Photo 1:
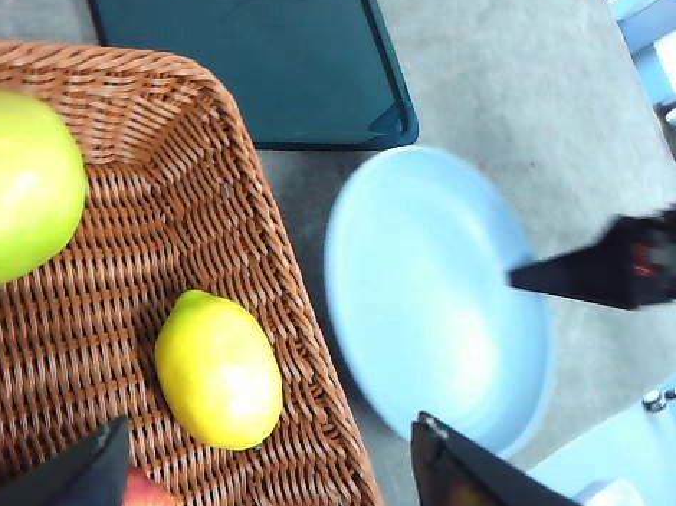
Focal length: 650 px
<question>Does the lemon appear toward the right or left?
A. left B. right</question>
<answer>A</answer>
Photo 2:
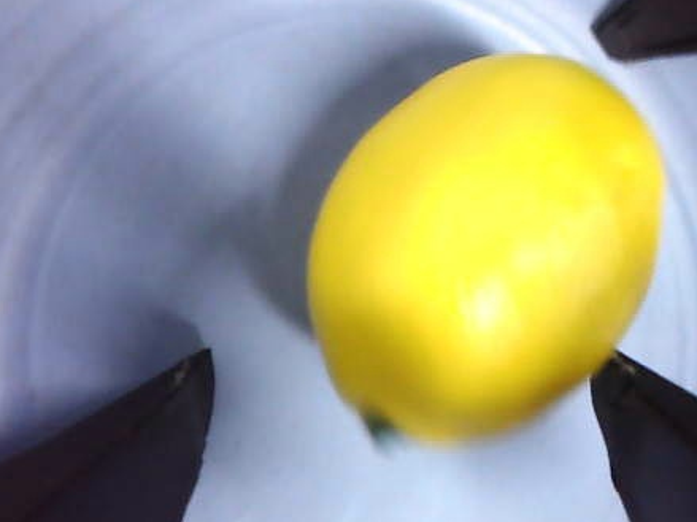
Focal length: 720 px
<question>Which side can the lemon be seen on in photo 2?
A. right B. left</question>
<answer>A</answer>
